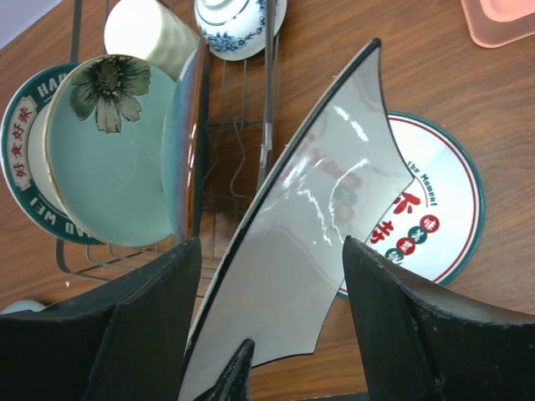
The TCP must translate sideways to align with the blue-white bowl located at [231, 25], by 0.05 m to the left.
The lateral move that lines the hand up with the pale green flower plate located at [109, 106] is 0.16 m to the left.
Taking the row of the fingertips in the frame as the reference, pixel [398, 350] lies below it.
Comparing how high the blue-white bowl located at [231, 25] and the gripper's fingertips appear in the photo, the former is higher.
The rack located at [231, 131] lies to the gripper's left.
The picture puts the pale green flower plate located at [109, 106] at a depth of 0.32 m.
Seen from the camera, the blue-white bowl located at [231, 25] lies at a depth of 0.36 m.
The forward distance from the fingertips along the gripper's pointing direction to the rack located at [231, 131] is 0.27 m.
